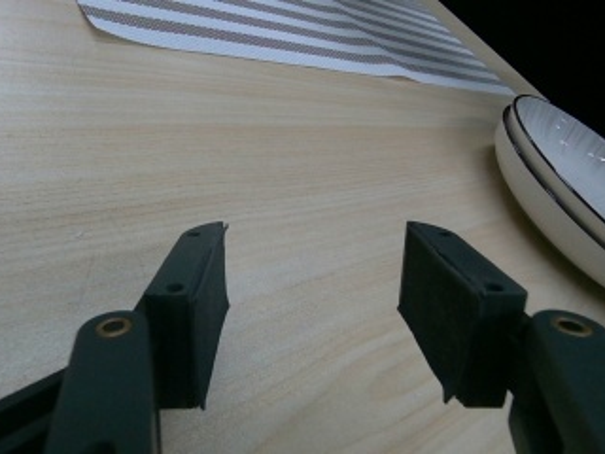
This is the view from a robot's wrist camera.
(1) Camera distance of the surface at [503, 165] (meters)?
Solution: 0.266 m
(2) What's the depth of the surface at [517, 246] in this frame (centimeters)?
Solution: 24.4 cm
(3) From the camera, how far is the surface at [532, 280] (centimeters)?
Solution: 22.8 cm
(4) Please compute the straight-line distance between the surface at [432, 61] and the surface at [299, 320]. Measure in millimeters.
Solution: 336 mm
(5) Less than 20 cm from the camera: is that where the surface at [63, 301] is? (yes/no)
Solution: Yes
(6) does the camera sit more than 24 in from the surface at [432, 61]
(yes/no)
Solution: No
